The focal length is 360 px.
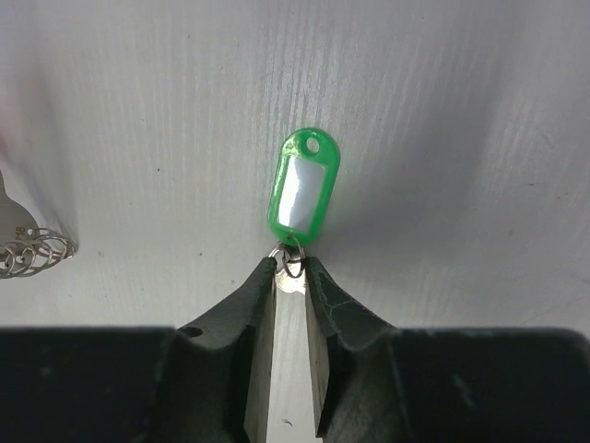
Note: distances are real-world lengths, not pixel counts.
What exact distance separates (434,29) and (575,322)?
4.34 inches

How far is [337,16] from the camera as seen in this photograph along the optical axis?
4.36 inches

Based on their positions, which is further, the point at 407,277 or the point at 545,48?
the point at 407,277

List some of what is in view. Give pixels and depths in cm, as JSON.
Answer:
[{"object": "green-headed key", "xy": [304, 189], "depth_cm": 14.0}, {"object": "bench", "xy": [461, 138], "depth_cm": 11.3}]

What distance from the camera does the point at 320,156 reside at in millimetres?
132

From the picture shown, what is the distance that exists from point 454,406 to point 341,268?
0.119 m

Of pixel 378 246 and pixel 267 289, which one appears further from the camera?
pixel 378 246

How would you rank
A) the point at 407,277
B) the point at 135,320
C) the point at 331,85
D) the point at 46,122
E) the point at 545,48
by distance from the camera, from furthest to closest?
the point at 135,320 → the point at 46,122 → the point at 407,277 → the point at 331,85 → the point at 545,48

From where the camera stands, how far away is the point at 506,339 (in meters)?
0.034

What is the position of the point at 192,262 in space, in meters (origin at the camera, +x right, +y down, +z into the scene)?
(-0.051, 0.020, 0.179)

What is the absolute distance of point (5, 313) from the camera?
0.274 m

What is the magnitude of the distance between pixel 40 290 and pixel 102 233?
0.093m

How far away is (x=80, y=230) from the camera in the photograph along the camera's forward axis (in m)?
0.199

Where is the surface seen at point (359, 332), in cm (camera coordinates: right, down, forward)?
(1.3, 2.3, 7.4)

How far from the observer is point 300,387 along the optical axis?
0.628 feet

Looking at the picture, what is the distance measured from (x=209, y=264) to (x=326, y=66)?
0.106 m

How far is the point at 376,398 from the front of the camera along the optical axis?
41 mm

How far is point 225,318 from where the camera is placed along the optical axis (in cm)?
8.3
